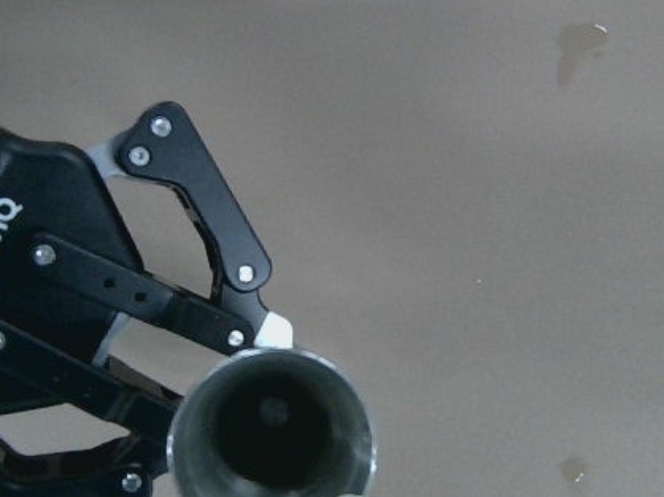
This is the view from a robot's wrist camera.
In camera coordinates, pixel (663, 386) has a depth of 34.2 cm.
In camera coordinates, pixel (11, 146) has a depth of 18.0 cm.
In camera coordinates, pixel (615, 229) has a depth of 35.4 cm.
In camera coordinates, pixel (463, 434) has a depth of 34.6 cm.
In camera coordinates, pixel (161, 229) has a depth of 37.1 cm.
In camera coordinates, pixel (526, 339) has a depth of 35.0 cm.
